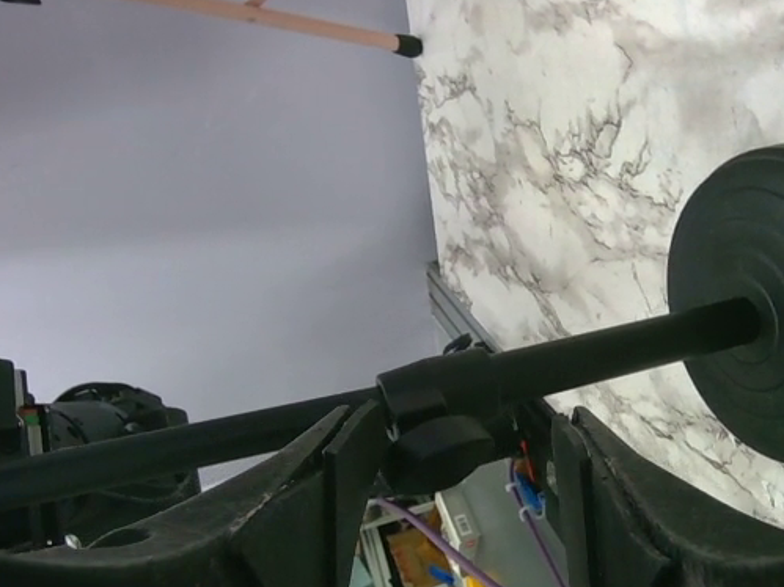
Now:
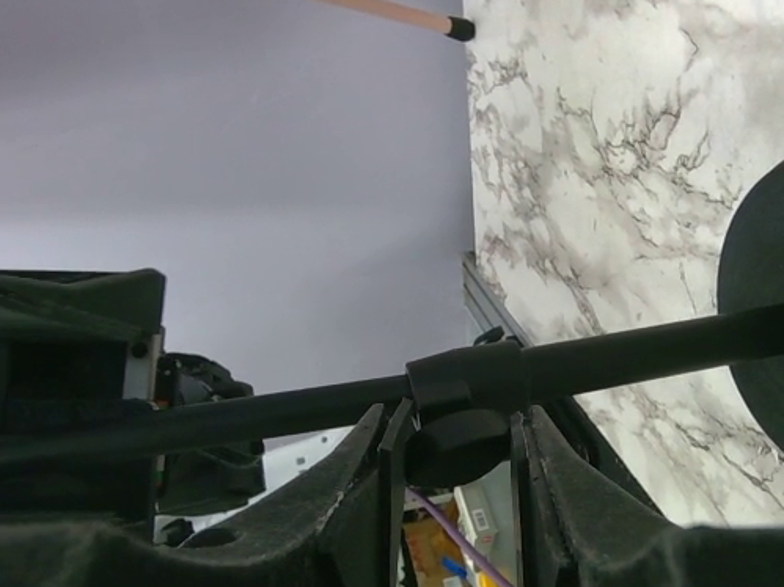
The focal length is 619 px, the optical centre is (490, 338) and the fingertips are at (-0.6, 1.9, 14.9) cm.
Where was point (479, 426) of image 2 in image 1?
[456, 431]
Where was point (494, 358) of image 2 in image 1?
[465, 365]
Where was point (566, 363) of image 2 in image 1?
[535, 366]
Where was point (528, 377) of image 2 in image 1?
[500, 381]
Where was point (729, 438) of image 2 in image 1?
[690, 426]
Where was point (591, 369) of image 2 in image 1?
[559, 371]
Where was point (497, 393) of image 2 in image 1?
[470, 399]
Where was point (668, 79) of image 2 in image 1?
[607, 91]
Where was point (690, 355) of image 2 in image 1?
[649, 352]
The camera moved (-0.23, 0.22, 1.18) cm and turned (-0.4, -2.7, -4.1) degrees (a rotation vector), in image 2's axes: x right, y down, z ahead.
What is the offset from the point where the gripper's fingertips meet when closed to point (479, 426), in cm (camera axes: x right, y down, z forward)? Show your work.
Match in image 1: (456, 431)
Lens distortion: small
Corrected for the turn = (456, 431) rotated by (0.4, 2.7, 4.1) degrees = (479, 425)
Disparity in y = 425 − 426 = -1 px, too small to triangulate
Estimated depth ≈ 14.7 cm
Right of the camera = (x − centre x) × depth / focal length = (479 − 490) × 14.7 / 619 = -0.3 cm
Down from the camera = (y − centre y) × depth / focal length = (426 − 338) × 14.7 / 619 = 2.1 cm
Offset = (right, down, depth) − fingertips = (-0.3, 2.1, 14.7) − (-0.6, 1.9, 14.9) = (0.3, 0.2, -0.2) cm
If I closed now, would that point be between the fingertips? yes
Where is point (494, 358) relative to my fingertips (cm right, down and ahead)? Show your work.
Match in image 1: (465, 365)
Lens distortion: small
Corrected for the turn = (465, 365) rotated by (0.4, 2.7, 4.1) degrees = (492, 360)
Disparity in x = 492 − 494 = -2 px, too small to triangulate
Estimated depth ≈ 16.3 cm
Right of the camera = (x − centre x) × depth / focal length = (494 − 490) × 16.3 / 619 = 0.1 cm
Down from the camera = (y − centre y) × depth / focal length = (358 − 338) × 16.3 / 619 = 0.5 cm
Offset = (right, down, depth) − fingertips = (0.1, 0.5, 16.3) − (-0.6, 1.9, 14.9) = (0.7, -1.4, 1.4) cm
If I closed now, would that point be between the fingertips? no
